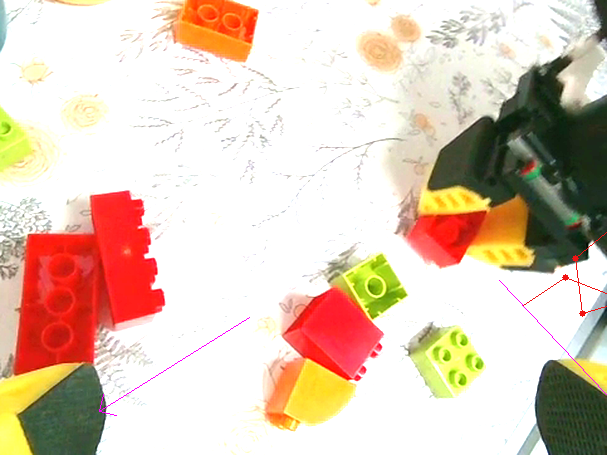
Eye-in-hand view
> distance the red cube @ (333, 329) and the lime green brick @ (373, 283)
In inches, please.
1.9
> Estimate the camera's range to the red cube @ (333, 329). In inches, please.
10.1
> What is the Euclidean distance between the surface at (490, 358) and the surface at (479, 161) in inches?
5.5
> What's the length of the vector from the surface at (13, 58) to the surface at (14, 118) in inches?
1.6
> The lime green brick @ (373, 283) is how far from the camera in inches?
11.5
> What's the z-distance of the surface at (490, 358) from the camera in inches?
12.7
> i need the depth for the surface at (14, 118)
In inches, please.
10.5
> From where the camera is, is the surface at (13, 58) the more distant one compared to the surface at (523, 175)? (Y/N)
Y.
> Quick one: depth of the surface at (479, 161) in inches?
10.3
